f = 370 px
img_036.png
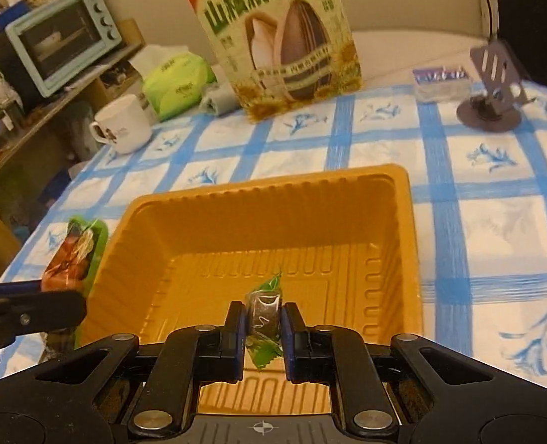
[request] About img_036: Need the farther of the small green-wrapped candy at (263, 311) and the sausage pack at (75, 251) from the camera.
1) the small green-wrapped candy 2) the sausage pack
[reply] 2
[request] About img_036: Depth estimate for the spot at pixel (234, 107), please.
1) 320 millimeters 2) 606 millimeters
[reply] 2
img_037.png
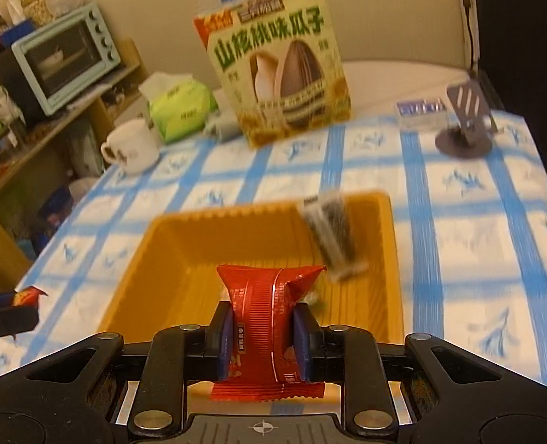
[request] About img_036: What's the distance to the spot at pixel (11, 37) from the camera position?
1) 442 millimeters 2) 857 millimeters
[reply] 2
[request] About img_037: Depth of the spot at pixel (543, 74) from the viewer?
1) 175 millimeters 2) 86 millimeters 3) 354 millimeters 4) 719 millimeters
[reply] 4
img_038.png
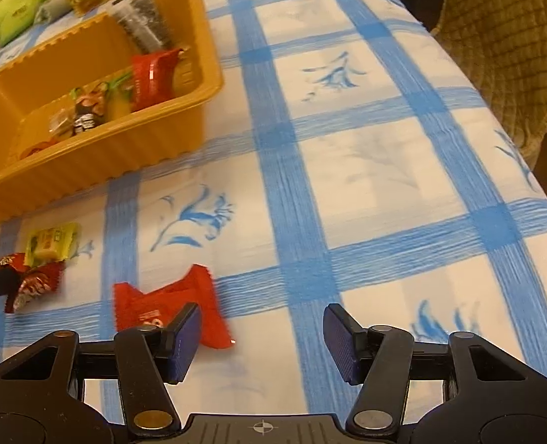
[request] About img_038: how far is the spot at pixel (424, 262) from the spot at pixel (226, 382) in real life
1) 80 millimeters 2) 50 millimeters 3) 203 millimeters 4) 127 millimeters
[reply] 4
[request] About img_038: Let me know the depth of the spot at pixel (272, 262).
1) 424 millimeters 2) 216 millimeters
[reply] 2
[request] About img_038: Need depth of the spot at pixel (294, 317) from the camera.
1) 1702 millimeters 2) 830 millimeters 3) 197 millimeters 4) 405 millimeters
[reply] 3
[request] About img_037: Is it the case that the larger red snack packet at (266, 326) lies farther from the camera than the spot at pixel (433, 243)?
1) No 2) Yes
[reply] 1
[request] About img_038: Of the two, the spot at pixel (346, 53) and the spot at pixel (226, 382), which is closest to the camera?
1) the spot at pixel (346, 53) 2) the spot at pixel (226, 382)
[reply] 2
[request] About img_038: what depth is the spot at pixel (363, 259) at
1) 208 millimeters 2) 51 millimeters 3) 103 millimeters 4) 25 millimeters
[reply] 1
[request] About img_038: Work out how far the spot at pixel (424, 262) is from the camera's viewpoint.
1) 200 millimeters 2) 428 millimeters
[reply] 1
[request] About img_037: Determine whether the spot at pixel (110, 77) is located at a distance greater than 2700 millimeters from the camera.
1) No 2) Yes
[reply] 1
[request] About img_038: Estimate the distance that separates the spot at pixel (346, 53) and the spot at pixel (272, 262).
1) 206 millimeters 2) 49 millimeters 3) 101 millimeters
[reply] 1
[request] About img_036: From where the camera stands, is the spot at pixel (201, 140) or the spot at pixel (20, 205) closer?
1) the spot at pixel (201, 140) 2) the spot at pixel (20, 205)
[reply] 1
